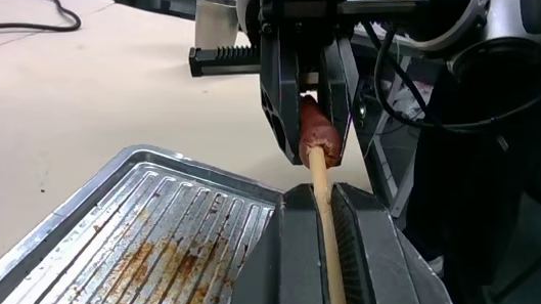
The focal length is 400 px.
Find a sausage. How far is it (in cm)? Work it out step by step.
Location: (318, 132)
Endpoints: (301, 131), (337, 132)
Size in the image = √((337 - 301)² + (132 - 131)²) = 36 px
Actual size ≈ 1.3 cm
Distance = focal length × actual size / size in the image = 400 × 1.3 / 36 = 14.4 cm
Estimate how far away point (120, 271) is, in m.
0.204
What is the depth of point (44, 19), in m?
0.565
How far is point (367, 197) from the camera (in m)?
0.084
